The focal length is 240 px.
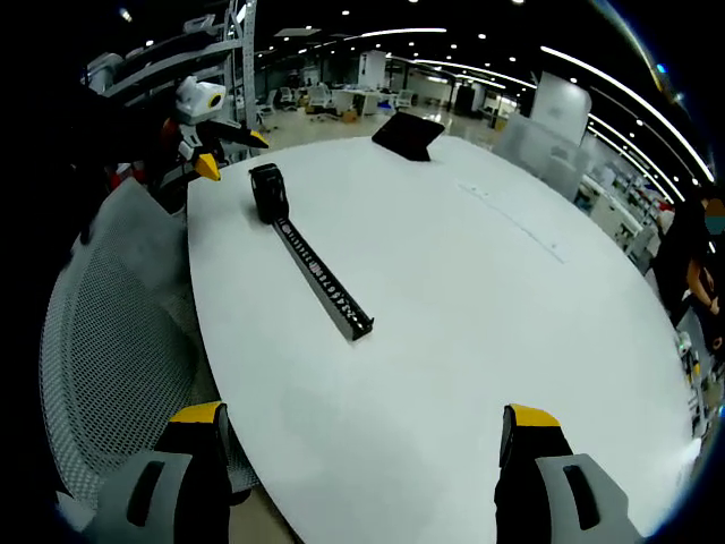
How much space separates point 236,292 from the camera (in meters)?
0.250

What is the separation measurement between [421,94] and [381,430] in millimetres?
5897

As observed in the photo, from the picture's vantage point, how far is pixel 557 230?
0.419 meters

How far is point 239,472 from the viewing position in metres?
0.131

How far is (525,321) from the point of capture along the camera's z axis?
0.844 ft

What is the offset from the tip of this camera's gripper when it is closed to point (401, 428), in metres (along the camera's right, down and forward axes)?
(0.028, 0.058, 0.053)

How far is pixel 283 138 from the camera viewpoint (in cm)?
249.5

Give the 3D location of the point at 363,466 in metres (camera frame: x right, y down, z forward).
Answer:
(-0.001, 0.143, 0.156)

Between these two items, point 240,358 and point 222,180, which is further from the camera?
point 222,180

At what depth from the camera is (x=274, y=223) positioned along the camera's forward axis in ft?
1.082

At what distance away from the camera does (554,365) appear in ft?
0.718

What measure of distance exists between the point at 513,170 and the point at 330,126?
3.175 metres

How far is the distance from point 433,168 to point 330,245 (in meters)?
0.372

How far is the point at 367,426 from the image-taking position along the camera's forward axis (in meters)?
0.178

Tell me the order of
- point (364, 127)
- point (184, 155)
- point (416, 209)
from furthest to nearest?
point (364, 127)
point (416, 209)
point (184, 155)

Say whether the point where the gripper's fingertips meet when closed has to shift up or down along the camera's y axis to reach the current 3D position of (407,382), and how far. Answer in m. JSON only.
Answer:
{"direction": "down", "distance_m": 0.024}

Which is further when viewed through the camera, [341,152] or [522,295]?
[341,152]

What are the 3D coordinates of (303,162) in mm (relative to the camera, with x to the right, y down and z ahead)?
(-138, -285, 477)

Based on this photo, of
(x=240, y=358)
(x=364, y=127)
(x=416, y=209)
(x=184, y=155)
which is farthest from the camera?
(x=364, y=127)

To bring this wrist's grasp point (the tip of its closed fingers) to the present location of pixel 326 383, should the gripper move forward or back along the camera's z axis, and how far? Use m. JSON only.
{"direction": "forward", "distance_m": 0.074}

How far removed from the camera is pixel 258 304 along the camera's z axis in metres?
0.244

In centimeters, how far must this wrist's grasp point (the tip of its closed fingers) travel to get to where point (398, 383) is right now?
8.7

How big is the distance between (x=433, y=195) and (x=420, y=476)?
17.18 inches

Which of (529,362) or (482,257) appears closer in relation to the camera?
(529,362)

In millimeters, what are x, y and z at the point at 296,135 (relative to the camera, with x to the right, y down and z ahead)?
(-886, -2000, 2586)

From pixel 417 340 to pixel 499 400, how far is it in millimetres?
109

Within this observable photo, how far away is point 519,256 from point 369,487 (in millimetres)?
382
